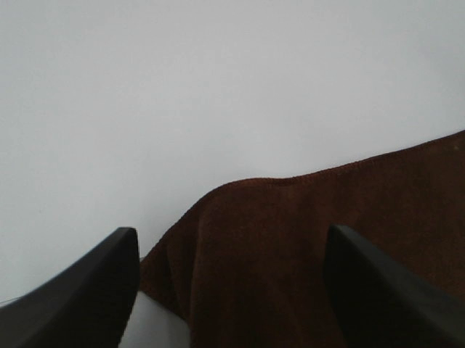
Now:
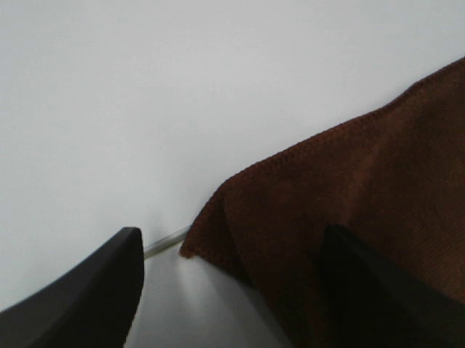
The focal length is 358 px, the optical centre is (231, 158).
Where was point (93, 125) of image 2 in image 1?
[33, 166]
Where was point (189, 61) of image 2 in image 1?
[131, 124]
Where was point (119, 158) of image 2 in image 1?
[50, 200]
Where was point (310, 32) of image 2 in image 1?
[234, 121]
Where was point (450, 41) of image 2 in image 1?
[332, 153]
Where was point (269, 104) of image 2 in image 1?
[187, 176]
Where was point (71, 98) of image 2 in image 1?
[20, 137]
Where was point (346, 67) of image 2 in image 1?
[252, 158]
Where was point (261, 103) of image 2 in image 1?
[181, 174]
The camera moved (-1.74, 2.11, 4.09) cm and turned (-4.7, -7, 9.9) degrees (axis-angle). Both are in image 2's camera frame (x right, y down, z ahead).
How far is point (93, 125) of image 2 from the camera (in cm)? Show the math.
Match in image 1: (33, 166)
Lens distortion: small
Corrected for the turn = (33, 166) rotated by (4.7, 7, -9.9) degrees = (88, 165)
Disparity in y = 165 - 125 = 40 px
Pixels from centre = 165 - 158 = 7 px
Depth = (focal length * move down - pixels from centre * move ahead) / disparity = (358 * 2.11 - 7 * 4.09) / 40 = (755.38 - 28.63) / 40 = 726.75 / 40 = 18.2 cm
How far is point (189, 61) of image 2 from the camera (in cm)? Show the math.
Match in image 1: (131, 124)
Lens distortion: small
Corrected for the turn = (131, 124) rotated by (4.7, 7, -9.9) degrees = (169, 109)
Disparity in y = 109 - 61 = 48 px
Pixels from centre = 109 - 158 = -49 px
Depth = (focal length * move down - pixels from centre * move ahead) / disparity = (358 * 2.11 - (-49) * 4.09) / 48 = (755.38 - (-200.41)) / 48 = 955.79 / 48 = 19.9 cm
